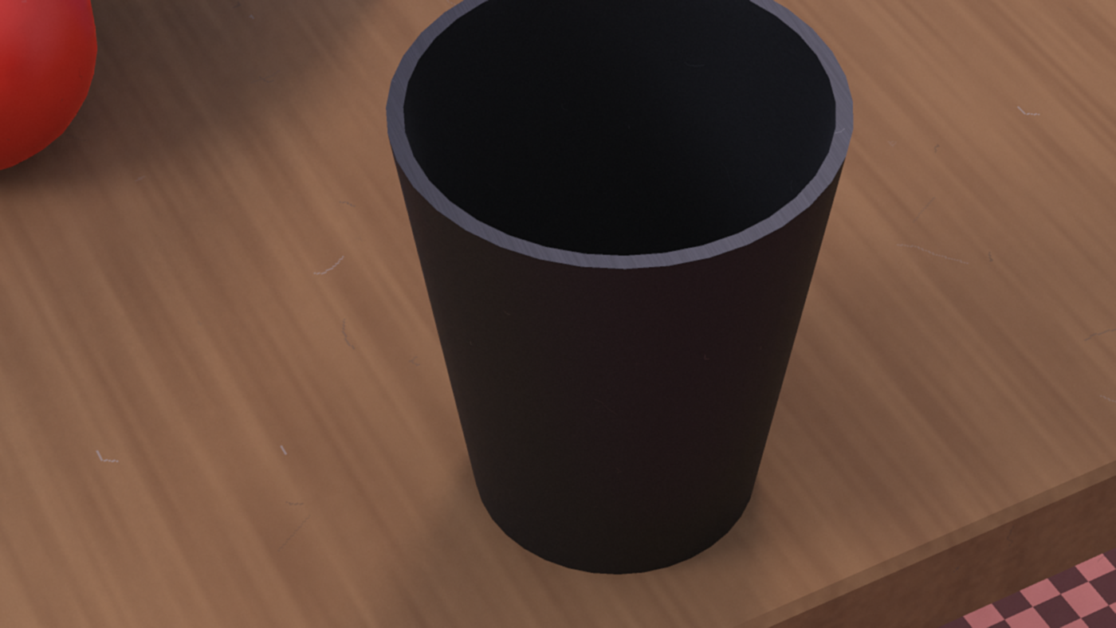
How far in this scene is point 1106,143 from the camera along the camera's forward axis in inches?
22.00

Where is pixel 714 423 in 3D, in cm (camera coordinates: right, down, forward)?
(2.8, 2.0, 44.0)

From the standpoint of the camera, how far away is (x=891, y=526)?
48.1cm

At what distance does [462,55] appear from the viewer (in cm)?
44.7

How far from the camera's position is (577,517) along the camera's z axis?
18.04 inches

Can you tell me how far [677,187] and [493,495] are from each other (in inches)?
2.75

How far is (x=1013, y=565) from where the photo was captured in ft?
1.627

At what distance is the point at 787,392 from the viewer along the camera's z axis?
1.659 ft

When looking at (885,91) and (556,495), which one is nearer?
(556,495)

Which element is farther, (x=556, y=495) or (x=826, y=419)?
(x=826, y=419)

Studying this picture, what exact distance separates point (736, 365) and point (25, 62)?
0.184 metres

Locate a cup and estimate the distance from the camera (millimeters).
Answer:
[618, 160], 477 millimeters

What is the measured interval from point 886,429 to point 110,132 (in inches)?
7.64

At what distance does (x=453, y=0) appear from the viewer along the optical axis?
597 millimetres

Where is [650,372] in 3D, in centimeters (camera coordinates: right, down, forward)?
(1.6, 1.0, 42.0)

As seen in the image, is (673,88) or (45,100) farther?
(45,100)

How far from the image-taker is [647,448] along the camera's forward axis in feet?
1.439

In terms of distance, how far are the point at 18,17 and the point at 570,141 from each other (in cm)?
13.0
